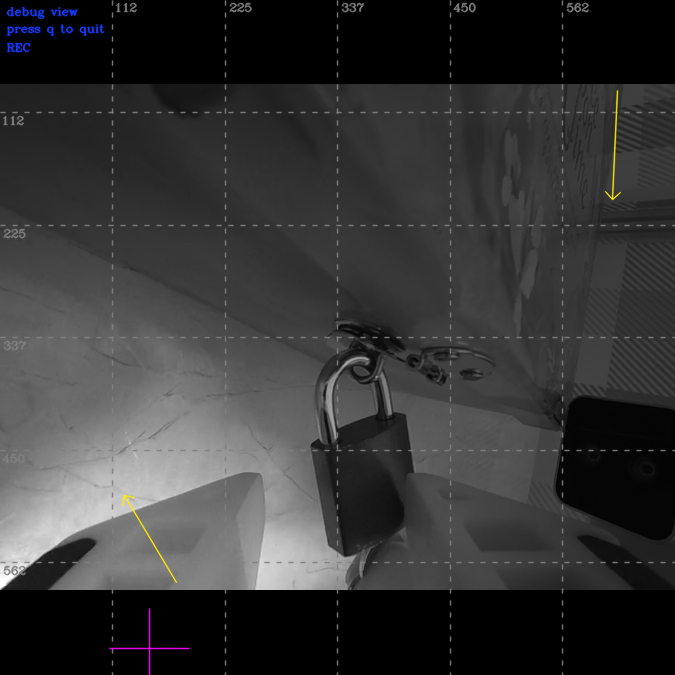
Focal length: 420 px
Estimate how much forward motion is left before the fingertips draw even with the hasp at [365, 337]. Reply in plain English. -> Approximately 1.3cm.
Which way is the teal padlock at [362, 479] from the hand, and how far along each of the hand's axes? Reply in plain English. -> 0.6cm to the right, 0.4cm up and 0.0cm forward.
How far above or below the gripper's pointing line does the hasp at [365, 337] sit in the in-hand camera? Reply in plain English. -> Around 3.3cm up, I think.
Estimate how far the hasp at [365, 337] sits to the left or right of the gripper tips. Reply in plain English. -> Maybe 0.7cm to the right.
